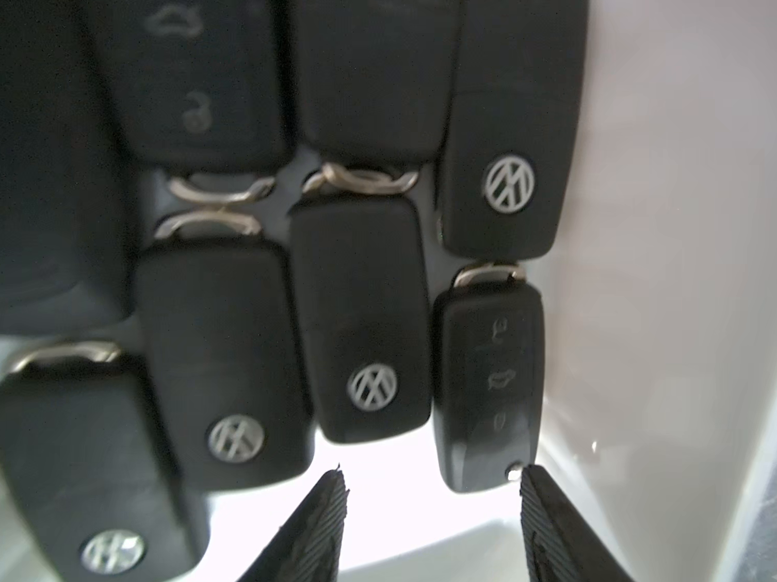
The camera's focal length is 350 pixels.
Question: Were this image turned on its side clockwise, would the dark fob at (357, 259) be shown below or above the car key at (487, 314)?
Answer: above

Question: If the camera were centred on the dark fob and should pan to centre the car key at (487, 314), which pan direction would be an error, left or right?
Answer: left

